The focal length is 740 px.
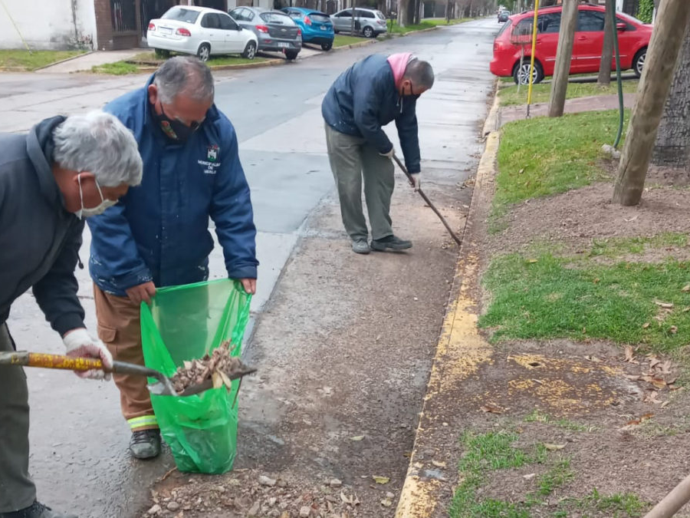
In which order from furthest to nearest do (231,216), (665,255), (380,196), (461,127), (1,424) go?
(461,127)
(380,196)
(665,255)
(231,216)
(1,424)

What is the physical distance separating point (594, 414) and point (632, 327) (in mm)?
945

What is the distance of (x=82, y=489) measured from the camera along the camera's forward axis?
323cm

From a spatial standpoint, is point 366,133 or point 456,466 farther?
point 366,133

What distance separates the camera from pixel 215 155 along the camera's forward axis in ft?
10.7

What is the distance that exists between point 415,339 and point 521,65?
13.1 metres

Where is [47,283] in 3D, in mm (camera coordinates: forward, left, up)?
(2784, 1115, -92)

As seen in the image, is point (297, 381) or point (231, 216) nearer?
point (231, 216)

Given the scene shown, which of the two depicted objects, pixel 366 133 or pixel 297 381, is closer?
pixel 297 381

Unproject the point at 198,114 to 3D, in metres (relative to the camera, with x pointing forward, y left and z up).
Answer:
(3.02, 0.60, 0.59)

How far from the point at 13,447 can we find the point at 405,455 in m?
1.75

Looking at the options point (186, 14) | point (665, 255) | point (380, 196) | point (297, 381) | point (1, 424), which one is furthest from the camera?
point (186, 14)

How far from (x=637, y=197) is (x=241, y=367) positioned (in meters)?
4.09

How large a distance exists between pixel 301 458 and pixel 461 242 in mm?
3355

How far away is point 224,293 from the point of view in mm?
3344

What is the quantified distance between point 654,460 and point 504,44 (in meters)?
15.0

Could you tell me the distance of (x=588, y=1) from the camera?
925 inches

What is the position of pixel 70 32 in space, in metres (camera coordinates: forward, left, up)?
(25.34, 9.34, 7.71)

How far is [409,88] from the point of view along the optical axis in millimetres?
5541

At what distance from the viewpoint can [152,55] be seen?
78.6 ft

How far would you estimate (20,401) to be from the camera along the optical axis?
2.78m

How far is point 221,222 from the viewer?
3.42 meters

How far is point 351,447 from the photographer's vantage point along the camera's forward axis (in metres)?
3.63
